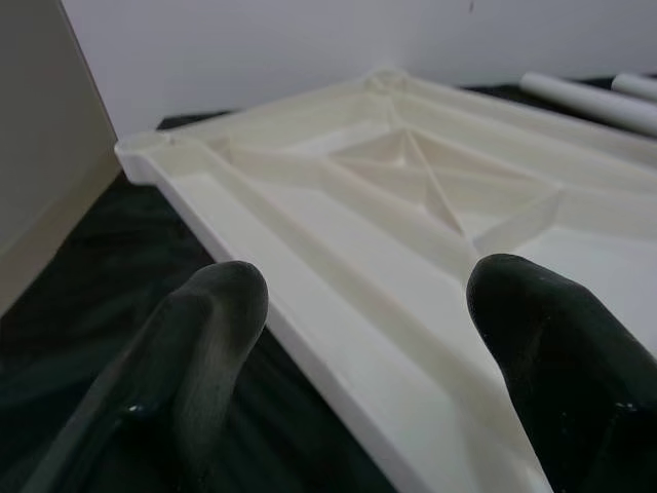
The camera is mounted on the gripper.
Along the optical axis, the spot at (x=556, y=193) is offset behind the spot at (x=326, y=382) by 4 inches.
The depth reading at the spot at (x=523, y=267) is 3 inches.
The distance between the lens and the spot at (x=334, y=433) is 6 inches.
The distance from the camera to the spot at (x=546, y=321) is 3 inches.
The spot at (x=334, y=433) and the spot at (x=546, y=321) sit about 5 inches from each other.
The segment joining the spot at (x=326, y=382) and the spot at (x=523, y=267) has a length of 4 inches.
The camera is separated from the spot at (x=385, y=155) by 14 inches.
